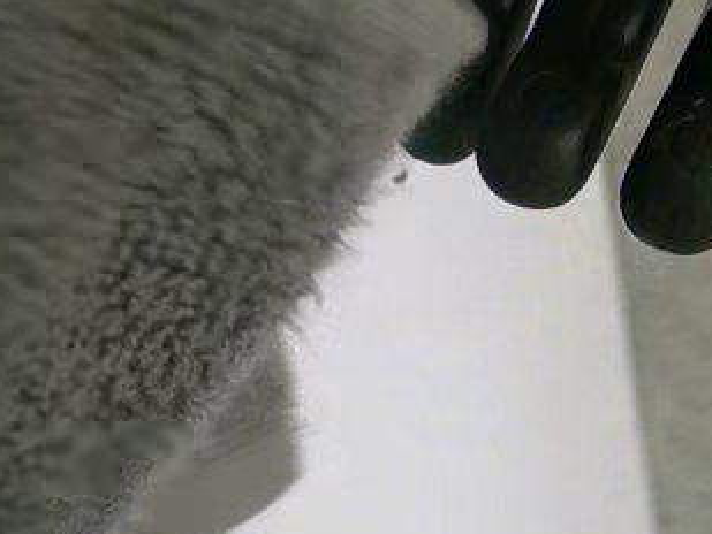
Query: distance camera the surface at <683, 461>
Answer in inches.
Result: 22.1
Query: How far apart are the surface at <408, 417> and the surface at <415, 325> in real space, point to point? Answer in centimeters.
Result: 3.2
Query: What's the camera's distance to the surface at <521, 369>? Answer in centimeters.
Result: 39.9
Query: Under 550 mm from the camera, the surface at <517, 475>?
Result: yes
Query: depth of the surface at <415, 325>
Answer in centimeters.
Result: 31.4
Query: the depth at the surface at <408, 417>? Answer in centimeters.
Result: 30.3
